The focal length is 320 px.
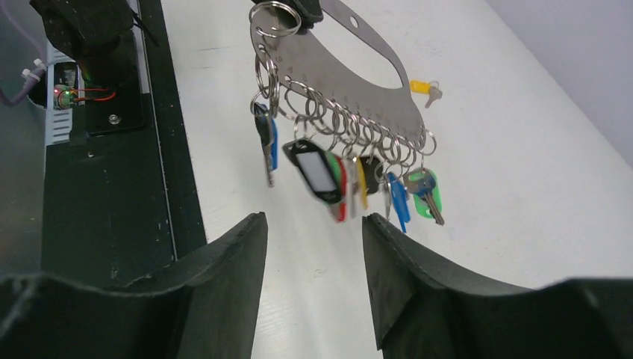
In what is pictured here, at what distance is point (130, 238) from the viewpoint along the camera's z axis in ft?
1.197

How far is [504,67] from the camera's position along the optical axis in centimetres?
62.8

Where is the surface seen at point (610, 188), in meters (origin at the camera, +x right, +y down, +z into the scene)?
(0.475, 0.009, 0.516)

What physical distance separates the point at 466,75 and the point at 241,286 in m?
0.626

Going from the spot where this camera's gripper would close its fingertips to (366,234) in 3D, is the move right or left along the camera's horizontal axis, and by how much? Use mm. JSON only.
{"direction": "right", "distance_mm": 23}

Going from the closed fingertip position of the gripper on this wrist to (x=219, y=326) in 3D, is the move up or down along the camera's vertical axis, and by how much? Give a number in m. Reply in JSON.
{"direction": "down", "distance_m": 0.018}

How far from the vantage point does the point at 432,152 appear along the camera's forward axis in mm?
490

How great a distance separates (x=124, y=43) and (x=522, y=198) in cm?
62.2

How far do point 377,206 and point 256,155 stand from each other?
17.8cm

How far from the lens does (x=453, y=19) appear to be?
2.237 feet

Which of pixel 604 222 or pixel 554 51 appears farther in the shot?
pixel 554 51

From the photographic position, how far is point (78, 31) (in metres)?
0.356

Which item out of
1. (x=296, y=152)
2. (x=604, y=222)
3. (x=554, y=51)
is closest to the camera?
(x=296, y=152)

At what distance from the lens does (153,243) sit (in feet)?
1.204

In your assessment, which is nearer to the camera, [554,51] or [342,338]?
[342,338]

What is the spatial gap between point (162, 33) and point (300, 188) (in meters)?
0.362

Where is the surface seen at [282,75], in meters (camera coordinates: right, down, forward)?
(-0.017, -0.051, 0.154)

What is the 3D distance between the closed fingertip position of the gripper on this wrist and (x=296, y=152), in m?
0.046

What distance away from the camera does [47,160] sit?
15.47 inches

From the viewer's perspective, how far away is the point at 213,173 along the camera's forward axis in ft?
1.377

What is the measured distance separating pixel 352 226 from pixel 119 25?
14.72 inches

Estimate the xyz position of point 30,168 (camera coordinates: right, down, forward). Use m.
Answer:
(-0.347, -0.017, 0.386)

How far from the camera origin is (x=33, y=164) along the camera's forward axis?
15.31 inches

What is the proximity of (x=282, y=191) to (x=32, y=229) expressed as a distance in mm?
281

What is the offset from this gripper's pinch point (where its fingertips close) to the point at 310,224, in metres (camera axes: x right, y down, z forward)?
(-0.007, 0.035, 0.256)

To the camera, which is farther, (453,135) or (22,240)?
(453,135)

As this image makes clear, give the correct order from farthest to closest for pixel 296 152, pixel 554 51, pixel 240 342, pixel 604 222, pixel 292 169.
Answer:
pixel 554 51, pixel 604 222, pixel 292 169, pixel 296 152, pixel 240 342
